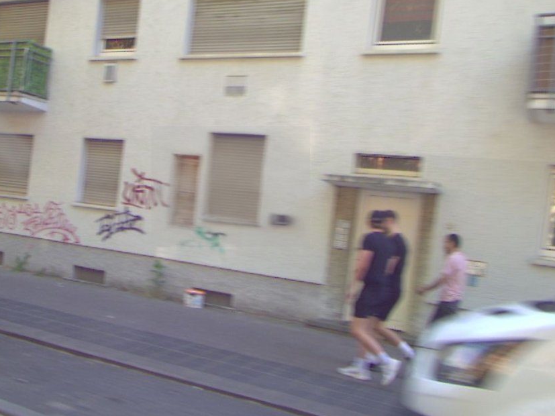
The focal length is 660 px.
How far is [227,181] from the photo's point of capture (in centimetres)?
1149

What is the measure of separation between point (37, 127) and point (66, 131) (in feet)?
2.54

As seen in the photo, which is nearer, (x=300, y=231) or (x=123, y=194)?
(x=300, y=231)

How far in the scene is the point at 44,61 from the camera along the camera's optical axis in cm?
1272

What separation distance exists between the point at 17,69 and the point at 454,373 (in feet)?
35.6

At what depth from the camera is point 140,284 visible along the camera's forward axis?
11770mm

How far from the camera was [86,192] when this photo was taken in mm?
12544

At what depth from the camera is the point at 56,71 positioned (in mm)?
12819

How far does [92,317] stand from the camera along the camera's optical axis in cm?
886

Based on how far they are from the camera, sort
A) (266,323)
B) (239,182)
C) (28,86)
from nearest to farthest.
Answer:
(266,323) → (239,182) → (28,86)

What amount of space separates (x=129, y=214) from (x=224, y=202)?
1.88 m

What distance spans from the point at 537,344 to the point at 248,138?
26.6ft

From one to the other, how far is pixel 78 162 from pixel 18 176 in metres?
1.68

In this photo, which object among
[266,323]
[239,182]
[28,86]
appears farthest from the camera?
[28,86]

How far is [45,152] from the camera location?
1278cm

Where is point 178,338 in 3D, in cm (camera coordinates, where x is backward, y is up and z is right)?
(-832, -160, -126)

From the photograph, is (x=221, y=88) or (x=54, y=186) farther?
(x=54, y=186)

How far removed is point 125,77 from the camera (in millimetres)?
12169

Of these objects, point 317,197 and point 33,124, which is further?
point 33,124

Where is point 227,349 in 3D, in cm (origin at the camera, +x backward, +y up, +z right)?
(-809, -167, -63)

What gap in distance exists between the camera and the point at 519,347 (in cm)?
363

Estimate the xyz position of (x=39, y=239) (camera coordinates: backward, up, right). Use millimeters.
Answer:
(-12702, -613, -4758)

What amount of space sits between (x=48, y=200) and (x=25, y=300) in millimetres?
3636
